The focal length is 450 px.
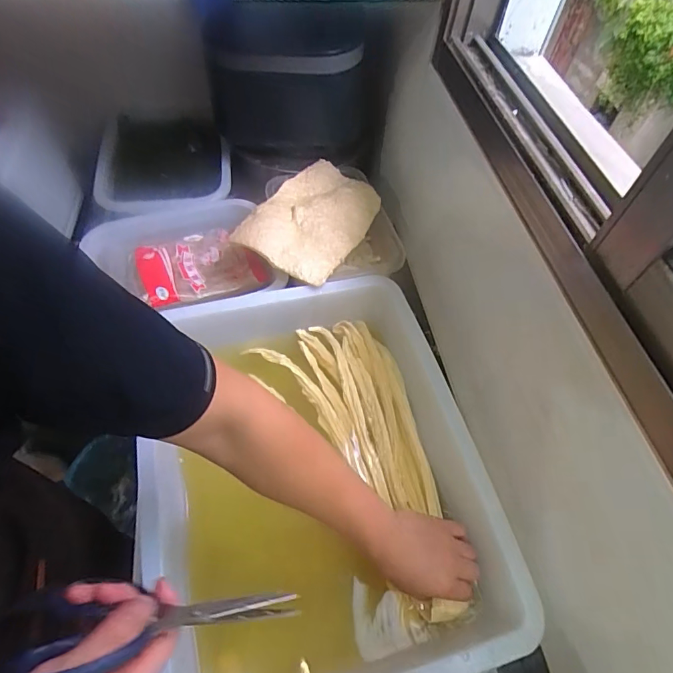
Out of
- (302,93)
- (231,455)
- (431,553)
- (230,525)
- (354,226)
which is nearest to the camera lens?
(231,455)

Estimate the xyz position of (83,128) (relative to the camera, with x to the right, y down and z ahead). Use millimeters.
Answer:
(-472, -387, 835)

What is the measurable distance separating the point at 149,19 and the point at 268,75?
0.213 metres

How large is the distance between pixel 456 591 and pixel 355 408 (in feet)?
0.856

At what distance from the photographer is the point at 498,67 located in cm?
49.7

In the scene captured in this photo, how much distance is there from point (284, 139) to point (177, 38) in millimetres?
201

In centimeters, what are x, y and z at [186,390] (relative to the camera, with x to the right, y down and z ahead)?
(-10.7, 3.8, 32.0)

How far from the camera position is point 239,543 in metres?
0.573

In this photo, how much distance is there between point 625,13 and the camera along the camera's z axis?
2130 mm

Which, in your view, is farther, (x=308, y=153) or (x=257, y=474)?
(x=308, y=153)

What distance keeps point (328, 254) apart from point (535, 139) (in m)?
0.315

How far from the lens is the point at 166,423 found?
12.74 inches

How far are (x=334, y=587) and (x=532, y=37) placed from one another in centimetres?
69.9

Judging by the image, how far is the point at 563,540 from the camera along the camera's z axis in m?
0.458

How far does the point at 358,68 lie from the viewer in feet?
2.036

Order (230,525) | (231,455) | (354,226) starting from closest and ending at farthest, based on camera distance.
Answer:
(231,455)
(230,525)
(354,226)

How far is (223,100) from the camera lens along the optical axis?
703 mm

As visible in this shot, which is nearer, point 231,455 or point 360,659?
point 231,455

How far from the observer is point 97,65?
76.3 centimetres

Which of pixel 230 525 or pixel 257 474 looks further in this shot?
pixel 230 525

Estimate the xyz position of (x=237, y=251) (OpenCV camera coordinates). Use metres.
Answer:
(-0.164, -0.141, 0.743)

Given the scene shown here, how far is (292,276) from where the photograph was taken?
0.650 m

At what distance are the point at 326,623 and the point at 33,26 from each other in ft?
3.362
